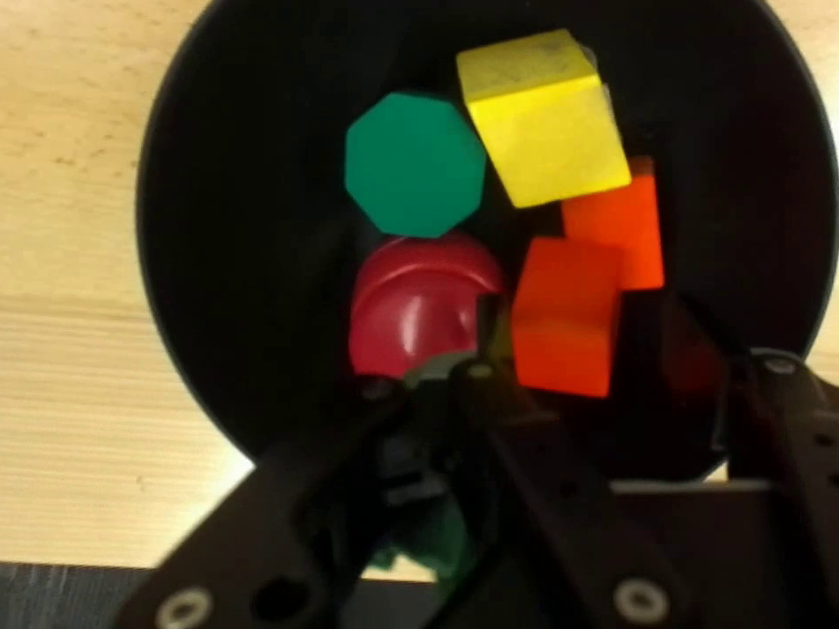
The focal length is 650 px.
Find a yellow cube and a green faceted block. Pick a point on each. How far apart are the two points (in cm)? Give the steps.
Yellow cube: pixel (534, 93), depth ≈ 16.0 cm
Green faceted block: pixel (415, 151), depth ≈ 17.2 cm
Difference in the image plane ≈ 3.3 cm
Depth difference = 17.2 - 16.0 = 1.2 cm
Total distance = √(difference in the image plane² + depth difference²) = √(3.3² + 1.2²) = 3.5 cm
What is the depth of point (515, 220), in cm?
21.8
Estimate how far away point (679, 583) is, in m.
0.070
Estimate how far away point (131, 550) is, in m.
0.273
